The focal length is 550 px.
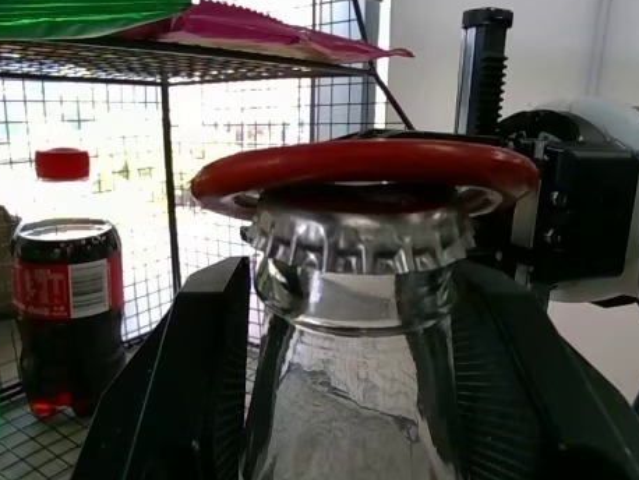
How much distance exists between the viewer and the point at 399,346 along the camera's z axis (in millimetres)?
79

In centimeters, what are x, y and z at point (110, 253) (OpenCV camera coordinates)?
(-12.0, 0.8, 31.0)

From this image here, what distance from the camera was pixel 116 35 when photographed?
6.78 inches

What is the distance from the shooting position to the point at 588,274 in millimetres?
148

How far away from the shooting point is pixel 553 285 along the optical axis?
150 mm

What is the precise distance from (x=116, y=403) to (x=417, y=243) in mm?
42

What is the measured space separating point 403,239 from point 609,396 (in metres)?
0.030

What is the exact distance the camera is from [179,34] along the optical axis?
178 mm

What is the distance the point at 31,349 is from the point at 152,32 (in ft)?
0.709

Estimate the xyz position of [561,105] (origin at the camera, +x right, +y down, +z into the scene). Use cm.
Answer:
(7.3, -4.1, 16.9)

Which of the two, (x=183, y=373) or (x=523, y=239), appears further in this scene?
(x=523, y=239)

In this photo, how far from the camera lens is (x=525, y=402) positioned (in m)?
0.067

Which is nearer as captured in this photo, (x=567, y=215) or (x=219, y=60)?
(x=567, y=215)

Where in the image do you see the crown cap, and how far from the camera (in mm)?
[357, 236], 70 mm

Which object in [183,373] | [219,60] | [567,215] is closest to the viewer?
[183,373]

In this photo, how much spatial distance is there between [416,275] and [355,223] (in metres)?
0.012

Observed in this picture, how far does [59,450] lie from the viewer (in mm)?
297

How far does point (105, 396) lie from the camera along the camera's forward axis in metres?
0.065
